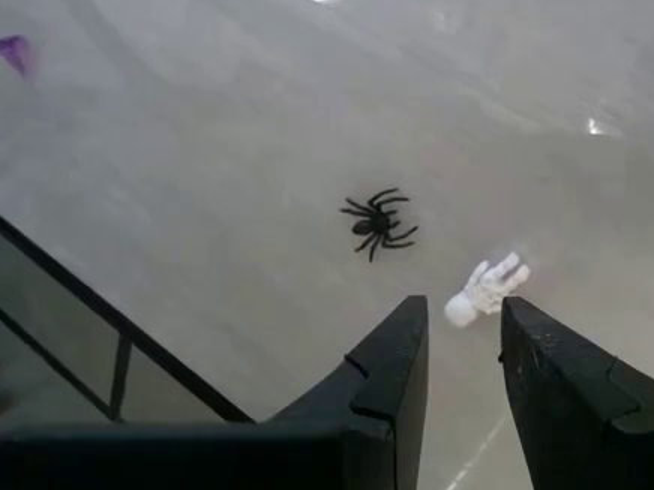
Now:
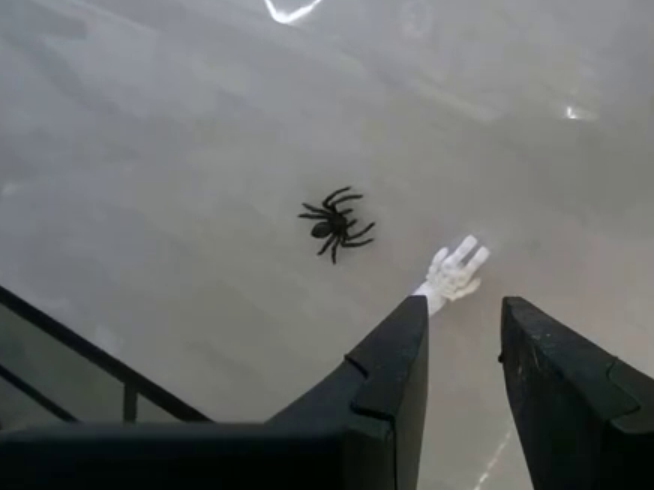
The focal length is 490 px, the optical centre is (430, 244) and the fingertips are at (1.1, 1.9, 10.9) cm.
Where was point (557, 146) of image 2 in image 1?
[587, 163]
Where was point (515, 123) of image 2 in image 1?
[549, 135]
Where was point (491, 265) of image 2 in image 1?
[528, 282]
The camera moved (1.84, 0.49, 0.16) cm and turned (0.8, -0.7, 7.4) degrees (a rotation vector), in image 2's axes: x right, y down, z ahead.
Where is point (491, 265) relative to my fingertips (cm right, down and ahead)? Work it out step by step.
Match in image 1: (528, 282)
Lens distortion: small
With the camera's turn undone = (528, 282) rotated by (-0.8, 0.7, -7.4) degrees = (539, 276)
Shift in x = 539 - 491 = 48 px
Pixels from centre = 539 - 430 = 109 px
Depth = (focal length * move right - pixels from centre * move ahead) / shift = (490 * 1.84 - 109 * 0.16) / 48 = (901.6 - 17.44) / 48 = 884.16 / 48 = 18.4 cm
Right of the camera = (x - centre x) * depth / focal length = (491 - 430) * 18.4 / 490 = 2.3 cm
Down from the camera = (y - centre y) * depth / focal length = (265 - 244) * 18.4 / 490 = 0.8 cm
From the fingertips = (right, down, depth) - fingertips = (2.3, 0.8, 18.4) - (1.1, 1.9, 10.9) = (1.2, -1.1, 7.5) cm
Between the fingers? no
